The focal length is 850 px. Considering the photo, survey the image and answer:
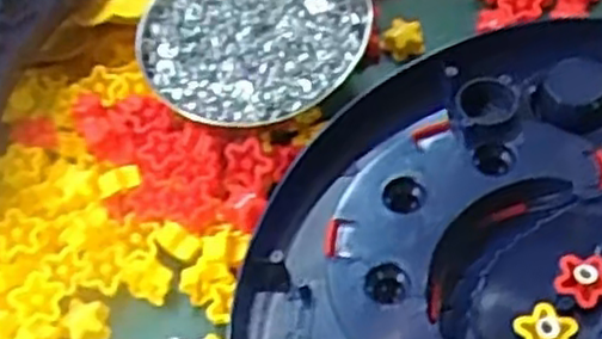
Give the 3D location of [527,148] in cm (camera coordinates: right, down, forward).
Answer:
(11.5, -1.1, 43.6)

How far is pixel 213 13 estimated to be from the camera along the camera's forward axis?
488 mm

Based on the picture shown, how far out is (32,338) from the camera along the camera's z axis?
0.408 meters

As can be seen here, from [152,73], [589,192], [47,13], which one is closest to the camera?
[589,192]

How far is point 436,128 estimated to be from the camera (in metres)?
0.447

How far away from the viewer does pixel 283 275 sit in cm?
39.9

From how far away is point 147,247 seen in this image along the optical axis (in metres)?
0.443

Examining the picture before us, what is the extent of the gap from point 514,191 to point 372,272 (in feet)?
0.278

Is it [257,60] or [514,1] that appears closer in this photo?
[257,60]

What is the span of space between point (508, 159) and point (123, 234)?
0.202m

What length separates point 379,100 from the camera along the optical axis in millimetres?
449

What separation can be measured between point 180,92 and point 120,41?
9.0cm

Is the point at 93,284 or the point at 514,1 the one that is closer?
the point at 93,284

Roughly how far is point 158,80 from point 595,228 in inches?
9.29

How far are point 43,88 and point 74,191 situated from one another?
3.31 inches

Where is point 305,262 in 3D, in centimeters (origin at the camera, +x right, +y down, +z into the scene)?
(0.2, 4.4, 41.0)

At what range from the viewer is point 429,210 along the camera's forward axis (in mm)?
421

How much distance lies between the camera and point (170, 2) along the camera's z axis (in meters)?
0.484

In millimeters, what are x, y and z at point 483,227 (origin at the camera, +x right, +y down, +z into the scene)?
(91, 29, 427)

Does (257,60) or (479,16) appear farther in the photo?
(479,16)

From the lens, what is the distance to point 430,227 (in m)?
0.417

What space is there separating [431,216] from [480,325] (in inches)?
2.28

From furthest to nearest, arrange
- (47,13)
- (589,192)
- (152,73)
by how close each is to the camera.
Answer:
(47,13)
(152,73)
(589,192)
